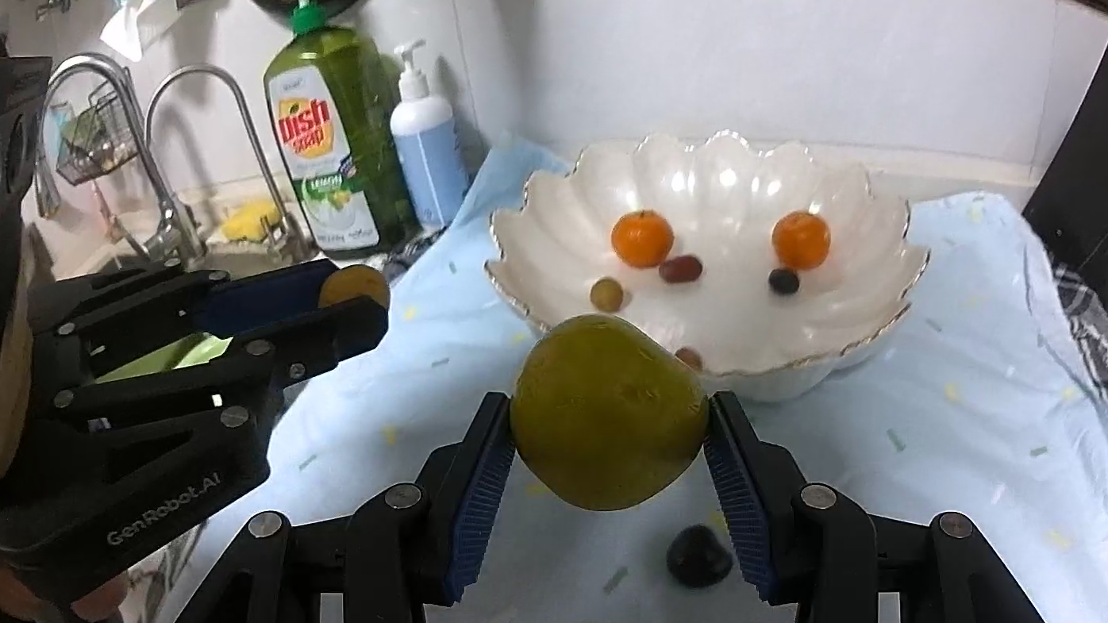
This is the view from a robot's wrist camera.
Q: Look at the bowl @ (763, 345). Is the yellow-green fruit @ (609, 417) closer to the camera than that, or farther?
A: closer
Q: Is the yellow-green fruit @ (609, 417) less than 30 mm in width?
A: no
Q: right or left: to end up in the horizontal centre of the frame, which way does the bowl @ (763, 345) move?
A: left
